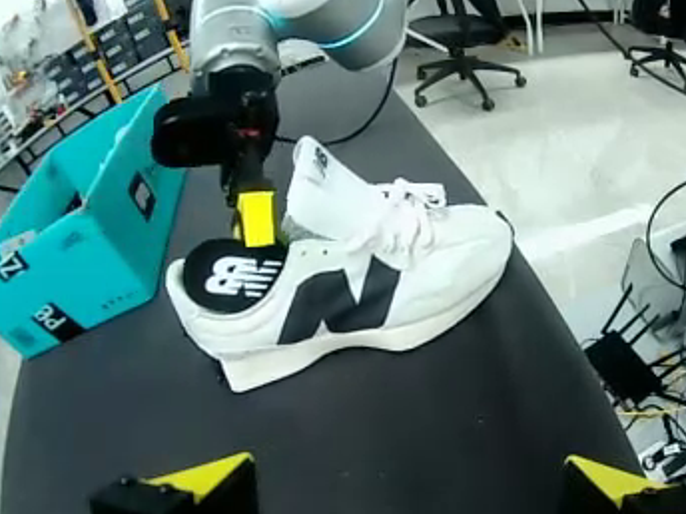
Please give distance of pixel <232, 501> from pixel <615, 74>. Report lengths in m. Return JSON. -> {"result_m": 3.025}
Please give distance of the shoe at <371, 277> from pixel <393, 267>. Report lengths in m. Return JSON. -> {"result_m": 0.020}
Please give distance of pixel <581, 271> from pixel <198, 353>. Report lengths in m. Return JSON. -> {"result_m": 1.244}
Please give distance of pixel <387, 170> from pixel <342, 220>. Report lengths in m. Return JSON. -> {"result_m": 0.253}
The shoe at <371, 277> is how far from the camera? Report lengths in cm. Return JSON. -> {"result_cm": 32.2}
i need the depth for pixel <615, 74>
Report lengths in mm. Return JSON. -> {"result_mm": 2163}
